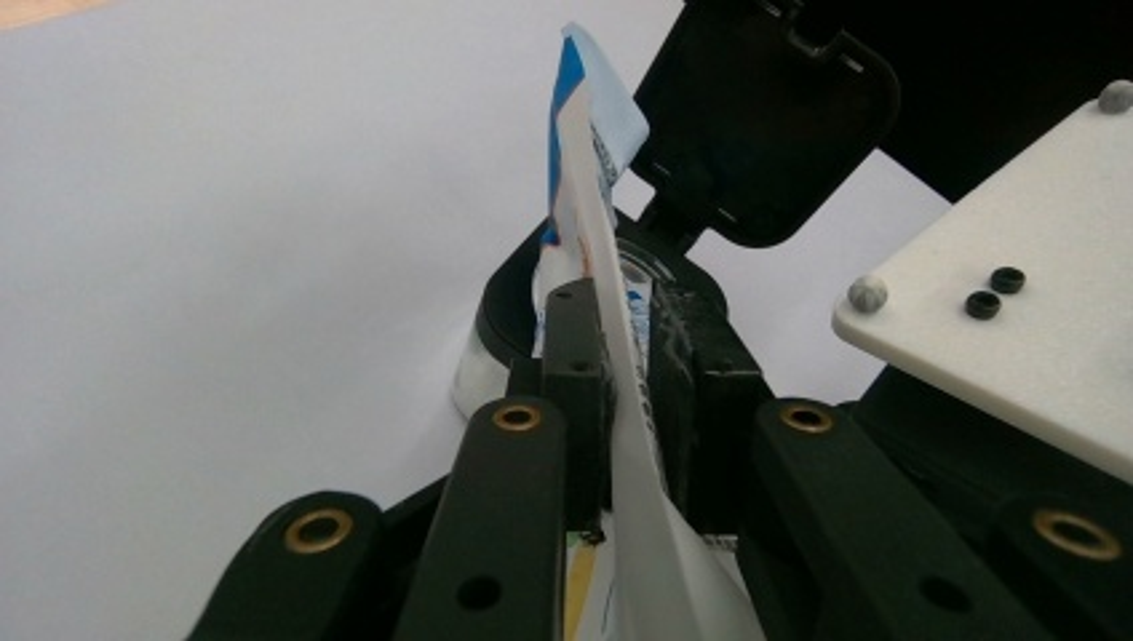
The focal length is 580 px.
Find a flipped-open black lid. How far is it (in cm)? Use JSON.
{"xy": [768, 100], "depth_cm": 18.3}
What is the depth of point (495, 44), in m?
0.368
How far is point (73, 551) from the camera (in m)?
0.184
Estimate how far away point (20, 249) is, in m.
0.223
